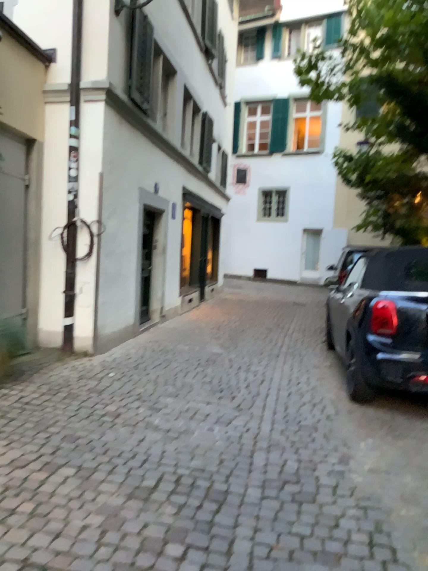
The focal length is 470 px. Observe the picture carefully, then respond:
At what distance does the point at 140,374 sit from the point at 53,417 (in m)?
1.32

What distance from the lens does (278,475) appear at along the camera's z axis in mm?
2803

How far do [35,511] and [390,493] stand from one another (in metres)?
1.86

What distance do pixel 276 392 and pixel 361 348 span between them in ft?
3.12

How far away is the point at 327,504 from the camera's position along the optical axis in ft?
8.16

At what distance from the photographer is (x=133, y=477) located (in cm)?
264

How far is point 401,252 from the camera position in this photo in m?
4.27

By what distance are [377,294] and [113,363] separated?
273 centimetres

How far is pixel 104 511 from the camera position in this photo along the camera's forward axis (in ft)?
7.52

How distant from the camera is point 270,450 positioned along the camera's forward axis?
3139 mm

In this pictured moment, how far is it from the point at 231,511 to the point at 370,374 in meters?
1.96

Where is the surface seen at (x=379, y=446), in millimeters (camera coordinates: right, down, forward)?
(1146, 1153, 3270)

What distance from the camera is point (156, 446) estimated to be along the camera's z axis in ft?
10.1

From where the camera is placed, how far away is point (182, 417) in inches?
143

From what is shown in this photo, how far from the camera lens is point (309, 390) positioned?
4562 millimetres

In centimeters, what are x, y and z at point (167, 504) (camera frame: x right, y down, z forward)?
(-23, 114, 240)

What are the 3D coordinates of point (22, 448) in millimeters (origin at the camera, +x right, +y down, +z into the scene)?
(-1165, 1031, 2887)
